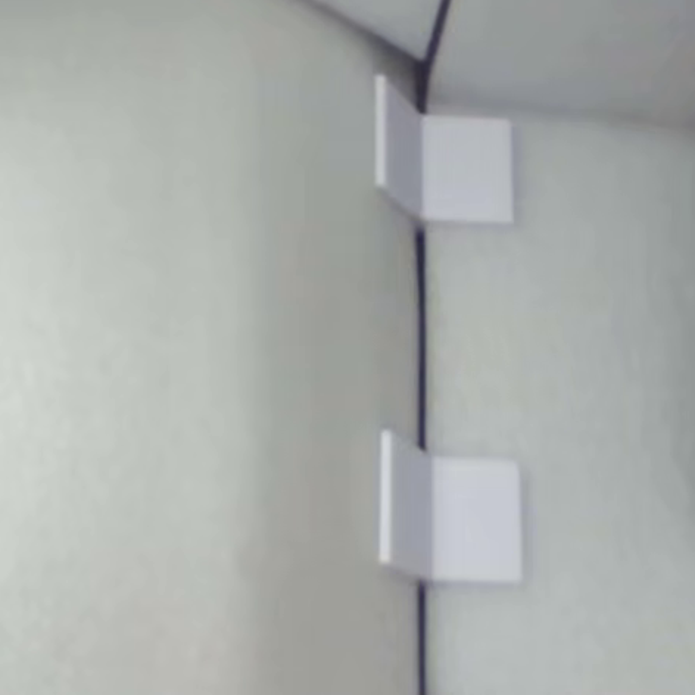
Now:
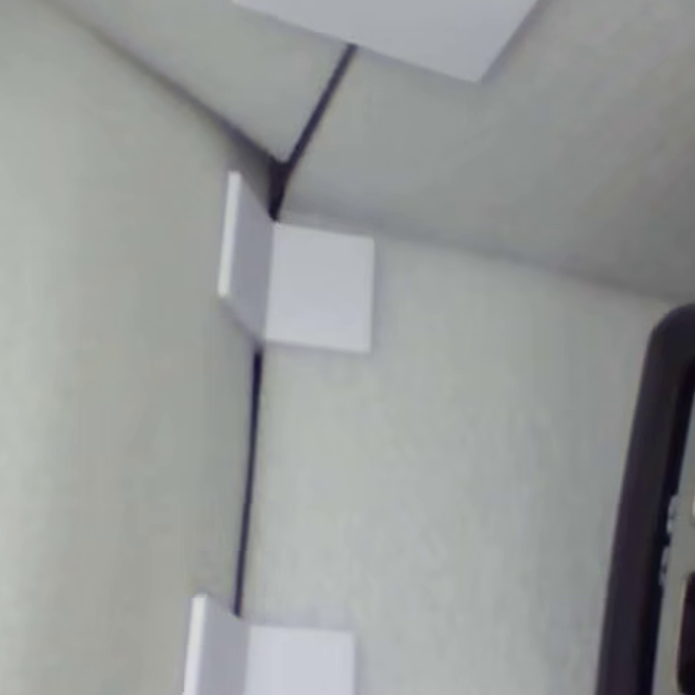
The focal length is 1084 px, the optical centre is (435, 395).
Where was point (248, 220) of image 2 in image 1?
[396, 117]
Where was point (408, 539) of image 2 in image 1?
[558, 379]
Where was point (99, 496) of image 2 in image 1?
[294, 357]
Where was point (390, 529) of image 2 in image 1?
[542, 372]
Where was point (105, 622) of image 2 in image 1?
[310, 451]
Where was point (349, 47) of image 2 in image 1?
out of view
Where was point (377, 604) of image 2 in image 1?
[535, 434]
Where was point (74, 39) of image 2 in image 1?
out of view
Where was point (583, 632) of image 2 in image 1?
out of view
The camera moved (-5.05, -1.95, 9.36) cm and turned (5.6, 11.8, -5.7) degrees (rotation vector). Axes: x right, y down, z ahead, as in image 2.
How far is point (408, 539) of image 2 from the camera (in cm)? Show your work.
Same point in image 1: (558, 379)
Lens distortion: small
Without the rotation = (558, 379) rotated by (-5.6, -11.8, 5.7) degrees = (330, 486)
Parallax in x = 330 - 408 = -78 px
Pixels from centre = 330 - 435 = -105 px
Depth = (focal length × move right - pixels from centre × move ahead) / parallax = (1084 × (-5.05) - (-105) × 9.36) / (-78) = (-5474.2 - (-982.8)) / (-78) = -4491.4 / (-78) = 57.6 cm
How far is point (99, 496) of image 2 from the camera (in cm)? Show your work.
Same point in image 1: (294, 357)
Lens distortion: small
Without the rotation = (294, 357) rotated by (-5.6, -11.8, 5.7) degrees = (57, 438)
Parallax in y = 438 - 496 = -58 px
Pixels from centre = 438 - 395 = 43 px
Depth = (focal length × move down - pixels from centre × move ahead) / parallax = (1084 × (-1.95) - 43 × 9.36) / (-58) = (-2113.8 - 402.48) / (-58) = -2516.28 / (-58) = 43.4 cm
